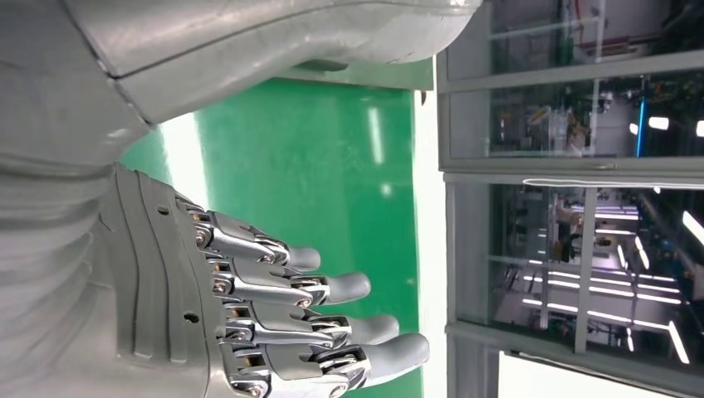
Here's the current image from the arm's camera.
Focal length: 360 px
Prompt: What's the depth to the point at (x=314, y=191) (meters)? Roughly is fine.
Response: Approximately 0.52 m

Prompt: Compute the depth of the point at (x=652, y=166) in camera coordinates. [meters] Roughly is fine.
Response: Approximately 2.00 m

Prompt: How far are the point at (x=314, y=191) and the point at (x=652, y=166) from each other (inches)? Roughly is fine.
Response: Approximately 91 in

